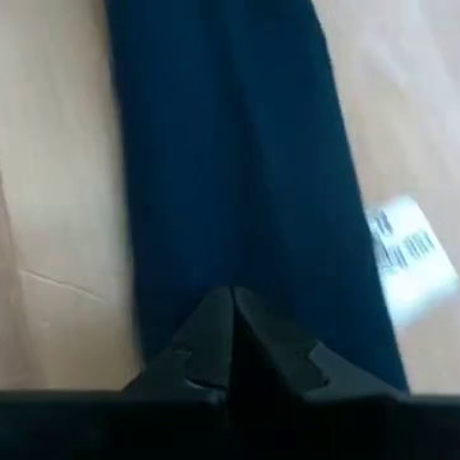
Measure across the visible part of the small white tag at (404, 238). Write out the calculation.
Physical span: about 4.0 cm
Edge pixels: (391, 199), (427, 307)
Span in pixels = sqrt((427 - 391)^2 + (307 - 199)^2) = 114 px
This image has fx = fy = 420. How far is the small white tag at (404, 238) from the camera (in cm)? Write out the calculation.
Depth = focal length * physical span / span in pixels = 420 * 4.0 / 114 = 14.7 cm
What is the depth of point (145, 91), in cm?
12.8
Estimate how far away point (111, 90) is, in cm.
12.8
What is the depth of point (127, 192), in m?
0.121
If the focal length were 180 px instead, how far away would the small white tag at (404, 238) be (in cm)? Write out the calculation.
Depth = focal length * physical span / span in pixels = 180 * 4.0 / 114 = 6.3 cm
